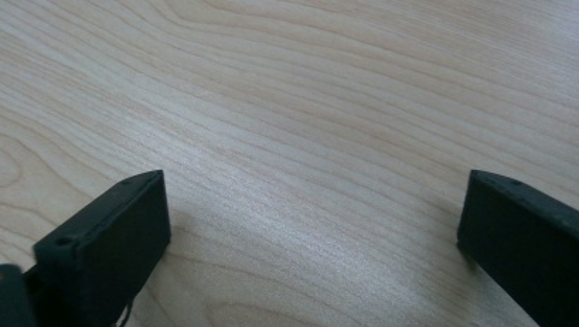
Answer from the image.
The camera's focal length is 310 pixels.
The image puts the point at (16,187) at a depth of 10.5 centimetres.
The depth of the point at (354,208) is 10.3 centimetres.
The nearer to the camera, of the point at (282,187) and the point at (513,211), is the point at (513,211).
Along the camera's viewing axis, the point at (566,13) is 14.4 centimetres out.
